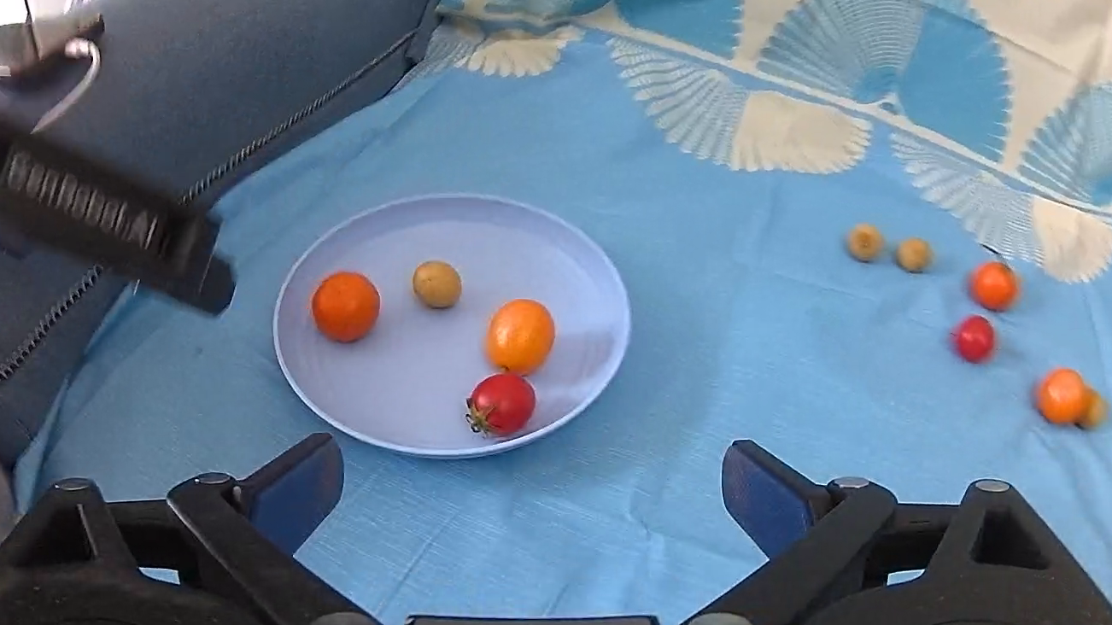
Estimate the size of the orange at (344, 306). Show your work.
Real size ~ 3.8 cm
Opposite edges: (320, 331), (370, 281)
Size in pixels = sqrt((370 - 320)**2 + (331 - 281)**2) = 71 px
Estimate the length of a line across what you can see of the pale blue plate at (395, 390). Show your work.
Real size ~ 19.2 cm
Opposite edges: (274, 326), (629, 326)
Size in pixels = 629 - 274 = 355 px
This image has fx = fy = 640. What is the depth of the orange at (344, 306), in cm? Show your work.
Distance from the camera = focal length * real size / size in pixels = 640 * 3.8 / 71 = 34.3 cm
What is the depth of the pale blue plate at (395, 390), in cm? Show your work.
Distance from the camera = focal length * real size / size in pixels = 640 * 19.2 / 355 = 34.6 cm
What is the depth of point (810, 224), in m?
0.443
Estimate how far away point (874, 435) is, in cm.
31.3
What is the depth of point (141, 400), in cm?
30.7
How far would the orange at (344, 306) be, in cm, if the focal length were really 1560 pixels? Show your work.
Distance from the camera = focal length * real size / size in pixels = 1560 * 3.8 / 71 = 83.5 cm
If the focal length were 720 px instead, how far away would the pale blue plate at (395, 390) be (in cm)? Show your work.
Distance from the camera = focal length * real size / size in pixels = 720 * 19.2 / 355 = 38.9 cm
